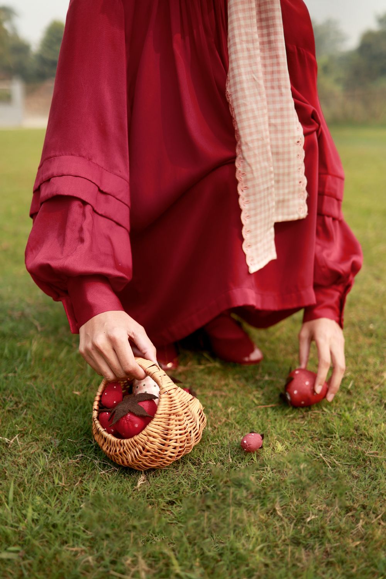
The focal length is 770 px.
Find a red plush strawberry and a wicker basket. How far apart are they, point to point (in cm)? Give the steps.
Red plush strawberry: pixel (132, 413), depth: about 103.0 cm
Wicker basket: pixel (159, 430), depth: about 100.4 cm
Gap in the image plane: about 4.2 cm
Depth gap = 103.0 - 100.4 = 2.6 cm
Straight-line distance = sqrt(gap in the image plane^2 + depth gap^2) = sqrt(4.2^2 + 2.6^2) = 4.9 cm
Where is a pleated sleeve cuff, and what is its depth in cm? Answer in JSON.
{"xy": [89, 299], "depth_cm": 103.4}
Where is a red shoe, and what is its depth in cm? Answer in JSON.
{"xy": [231, 341], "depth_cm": 138.0}
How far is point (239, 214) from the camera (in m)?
1.19
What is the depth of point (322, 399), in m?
1.24
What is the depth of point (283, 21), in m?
1.17
